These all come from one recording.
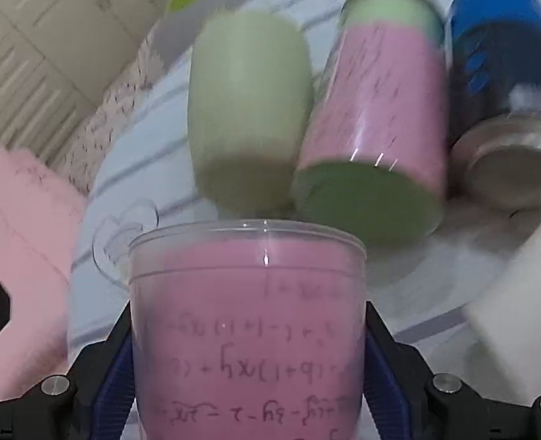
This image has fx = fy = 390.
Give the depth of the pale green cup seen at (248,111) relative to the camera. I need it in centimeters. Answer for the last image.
about 18.3 centimeters
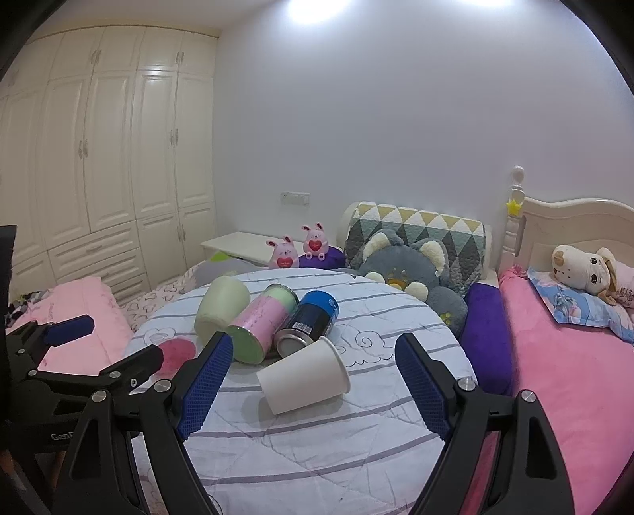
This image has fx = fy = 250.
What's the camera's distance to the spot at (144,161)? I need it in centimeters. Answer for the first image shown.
about 29.3 centimeters
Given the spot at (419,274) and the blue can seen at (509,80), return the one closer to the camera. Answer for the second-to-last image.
the blue can seen at (509,80)
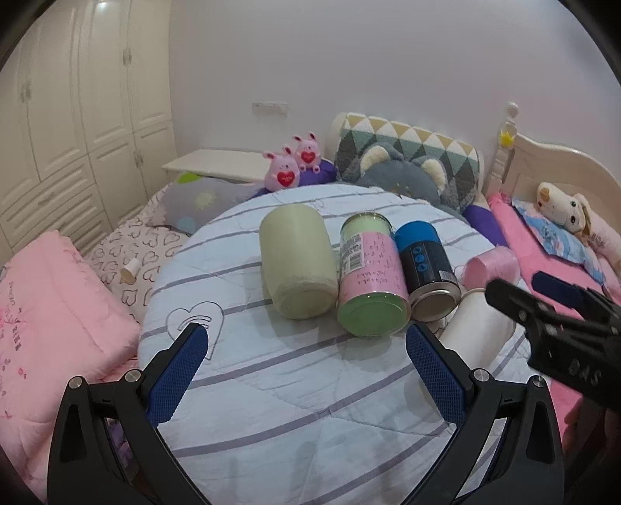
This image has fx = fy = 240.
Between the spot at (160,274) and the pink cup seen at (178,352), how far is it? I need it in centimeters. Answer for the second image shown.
about 185.2 centimeters
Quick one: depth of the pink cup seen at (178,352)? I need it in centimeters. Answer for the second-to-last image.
about 25.0 centimeters
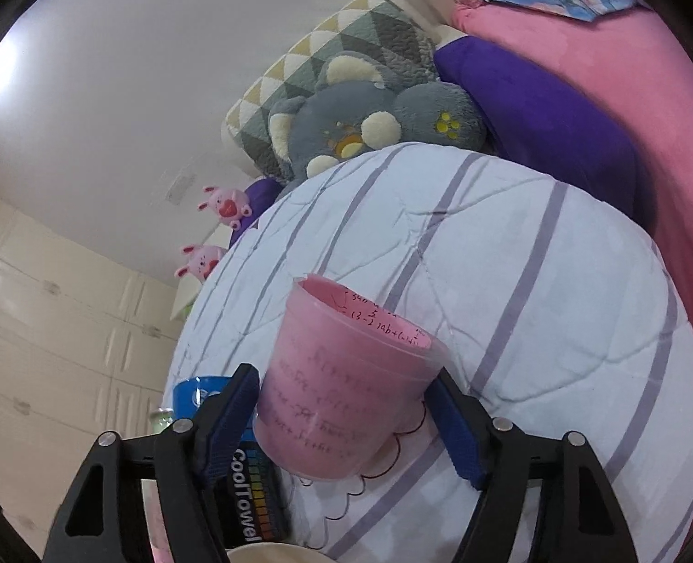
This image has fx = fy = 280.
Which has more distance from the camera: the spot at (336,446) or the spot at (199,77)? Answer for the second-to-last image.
the spot at (199,77)
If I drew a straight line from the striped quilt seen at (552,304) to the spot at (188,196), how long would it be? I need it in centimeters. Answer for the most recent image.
about 144.3 centimeters
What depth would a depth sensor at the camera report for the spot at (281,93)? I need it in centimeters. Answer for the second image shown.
about 138.9 centimeters
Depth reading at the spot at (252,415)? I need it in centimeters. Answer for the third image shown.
about 15.4 centimeters
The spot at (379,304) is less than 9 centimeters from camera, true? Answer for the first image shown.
no
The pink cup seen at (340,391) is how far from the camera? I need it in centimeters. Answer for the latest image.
about 8.2 centimeters
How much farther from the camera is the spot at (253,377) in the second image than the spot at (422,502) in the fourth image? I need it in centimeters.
19.7 centimeters
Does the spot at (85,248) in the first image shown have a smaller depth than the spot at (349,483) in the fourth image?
no
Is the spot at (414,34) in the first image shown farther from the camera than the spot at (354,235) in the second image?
no
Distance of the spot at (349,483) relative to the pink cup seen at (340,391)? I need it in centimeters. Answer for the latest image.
about 7.1 centimeters
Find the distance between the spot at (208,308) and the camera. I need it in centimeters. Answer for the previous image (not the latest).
about 23.1 centimeters
